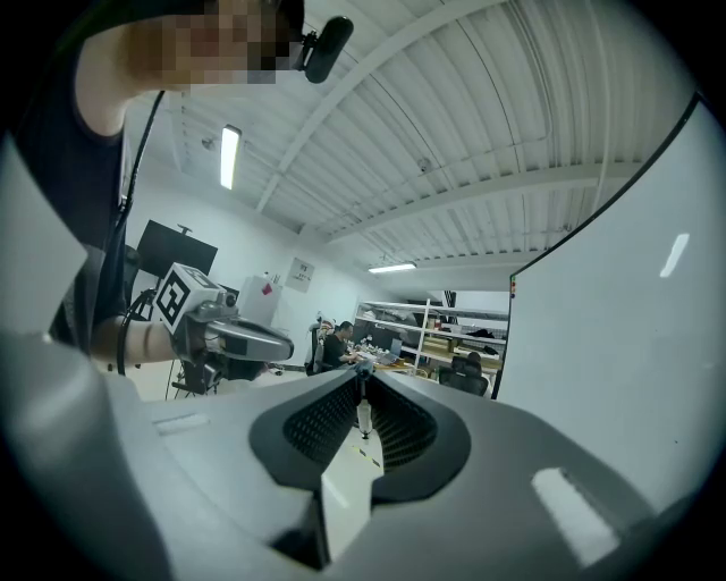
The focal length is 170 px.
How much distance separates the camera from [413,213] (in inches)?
78.10

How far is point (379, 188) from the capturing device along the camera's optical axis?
6.502 feet

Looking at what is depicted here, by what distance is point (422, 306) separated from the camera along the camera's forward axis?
3.032 metres

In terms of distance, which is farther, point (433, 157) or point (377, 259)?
point (377, 259)

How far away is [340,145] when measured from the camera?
147.4 cm

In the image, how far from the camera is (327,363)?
205.3cm

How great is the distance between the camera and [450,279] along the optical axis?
343.4 centimetres

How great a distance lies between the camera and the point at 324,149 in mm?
1544

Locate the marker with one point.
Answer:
(364, 414)

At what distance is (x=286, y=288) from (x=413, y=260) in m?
2.664

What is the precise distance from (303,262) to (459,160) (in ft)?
9.653

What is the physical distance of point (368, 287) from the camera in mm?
4439

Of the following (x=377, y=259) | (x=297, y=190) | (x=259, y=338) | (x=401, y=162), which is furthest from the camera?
(x=377, y=259)

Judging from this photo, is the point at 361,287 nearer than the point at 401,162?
No

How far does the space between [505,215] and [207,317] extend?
8.565 feet

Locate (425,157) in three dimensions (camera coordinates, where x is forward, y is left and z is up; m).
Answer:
(1.388, -0.589, 1.288)

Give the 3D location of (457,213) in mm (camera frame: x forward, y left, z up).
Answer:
(1983, -1202, 975)

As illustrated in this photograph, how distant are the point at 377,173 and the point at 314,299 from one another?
2.507 meters
